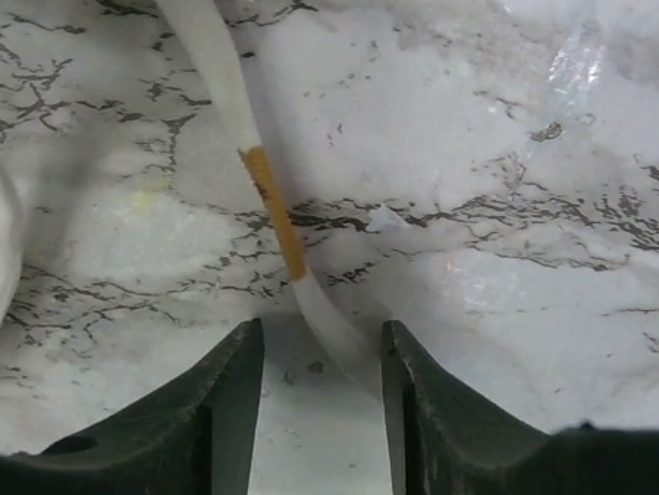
Seen from the camera, the spot at (x=116, y=288) lies at a depth of 150 millimeters.
A straight line from the spot at (x=50, y=185) to the spot at (x=257, y=153) would be 52 millimeters long.
The spot at (x=303, y=438) and the spot at (x=116, y=288) are 66 millimeters apart.
Between the spot at (x=257, y=153) and the spot at (x=363, y=409), the object deeper in the scene is the spot at (x=363, y=409).
From the viewpoint of this photo, the spot at (x=50, y=185) is 142 millimeters away.
Going straight from the spot at (x=363, y=409) to the spot at (x=12, y=436) covers 101 millimeters.
